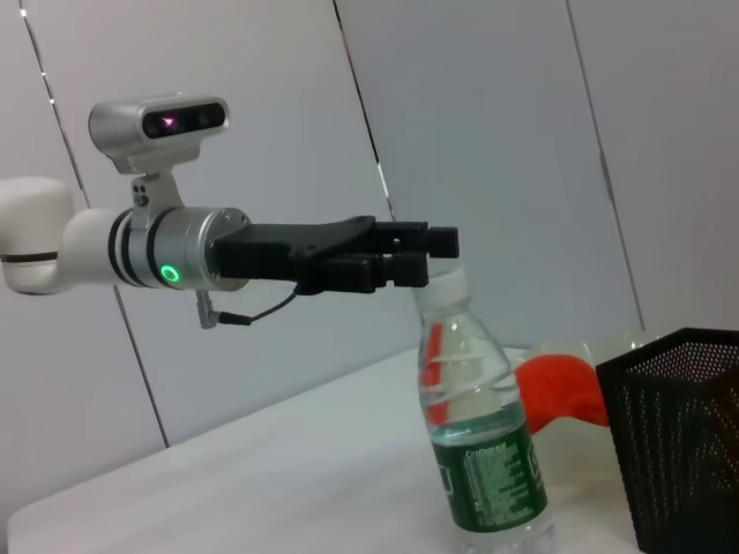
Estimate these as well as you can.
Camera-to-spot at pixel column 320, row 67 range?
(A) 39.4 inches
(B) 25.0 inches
A
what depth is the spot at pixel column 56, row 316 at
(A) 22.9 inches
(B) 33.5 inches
B
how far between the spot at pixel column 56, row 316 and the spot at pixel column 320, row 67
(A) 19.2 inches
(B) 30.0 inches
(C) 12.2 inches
A
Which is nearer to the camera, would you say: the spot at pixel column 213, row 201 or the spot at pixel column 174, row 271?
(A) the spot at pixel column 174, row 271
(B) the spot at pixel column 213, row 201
A
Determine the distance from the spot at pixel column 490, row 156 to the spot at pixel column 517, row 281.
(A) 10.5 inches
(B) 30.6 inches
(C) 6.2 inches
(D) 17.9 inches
C
